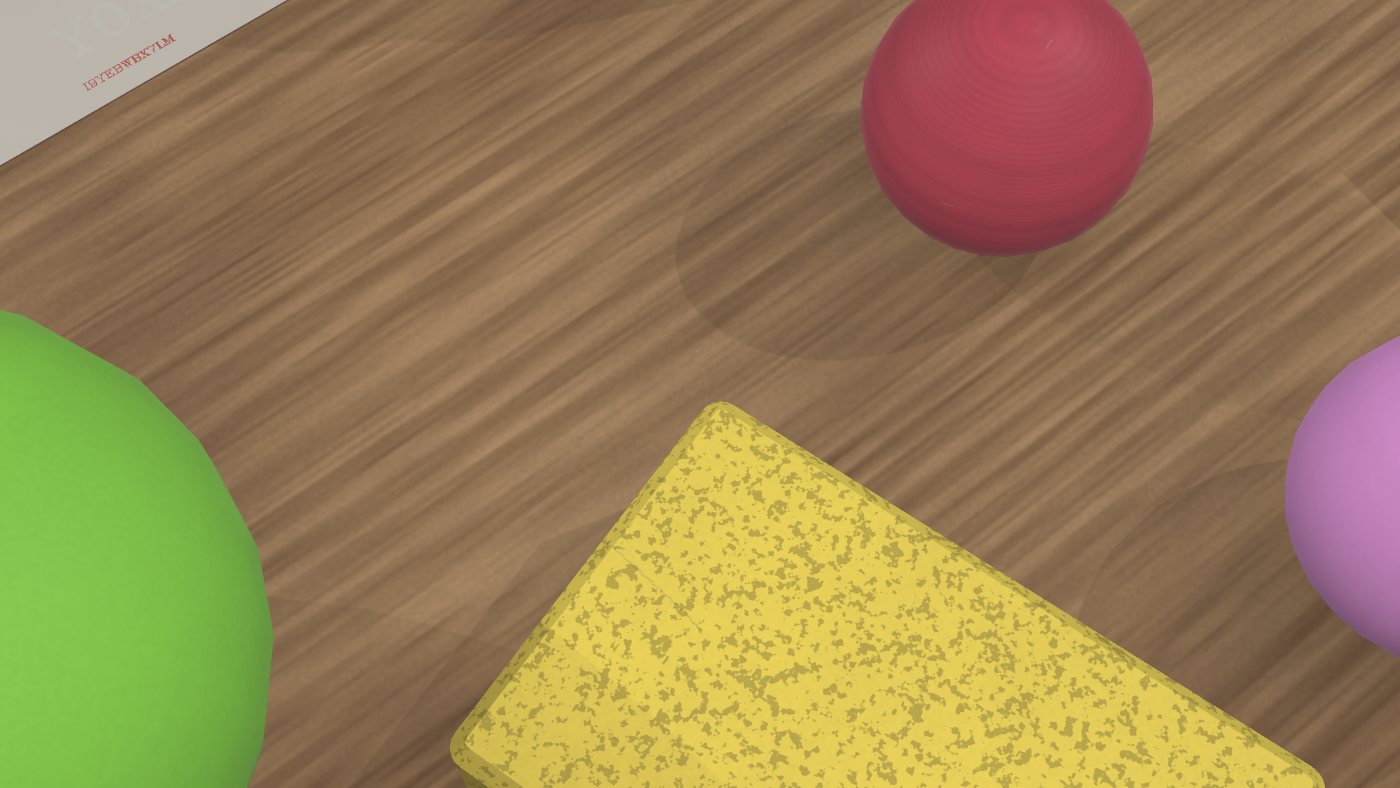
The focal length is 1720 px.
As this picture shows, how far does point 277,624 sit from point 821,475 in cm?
7.5

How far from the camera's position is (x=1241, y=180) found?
257mm

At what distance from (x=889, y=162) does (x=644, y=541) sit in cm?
6.4

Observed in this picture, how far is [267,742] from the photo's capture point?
22.0 centimetres

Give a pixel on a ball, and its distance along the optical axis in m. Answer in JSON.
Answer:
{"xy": [1006, 119], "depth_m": 0.219}

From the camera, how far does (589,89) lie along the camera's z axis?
0.866ft

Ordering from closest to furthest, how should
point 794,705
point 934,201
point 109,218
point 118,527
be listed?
point 118,527, point 794,705, point 934,201, point 109,218

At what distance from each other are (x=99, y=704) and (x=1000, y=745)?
9.7 centimetres

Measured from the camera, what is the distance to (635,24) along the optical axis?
0.884 ft

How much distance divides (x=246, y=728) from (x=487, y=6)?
13.2cm

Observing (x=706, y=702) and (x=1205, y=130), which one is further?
(x=1205, y=130)

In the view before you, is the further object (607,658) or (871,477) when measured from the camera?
(871,477)

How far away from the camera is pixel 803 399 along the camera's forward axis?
241 mm

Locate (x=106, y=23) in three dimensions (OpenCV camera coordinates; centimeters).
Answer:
(-36.7, -22.9, 106.6)

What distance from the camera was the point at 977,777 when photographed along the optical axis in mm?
193

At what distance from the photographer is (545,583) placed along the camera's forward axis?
0.229 m

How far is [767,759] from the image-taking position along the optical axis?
0.194m

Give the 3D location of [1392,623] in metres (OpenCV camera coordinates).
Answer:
(0.081, 0.027, 0.203)
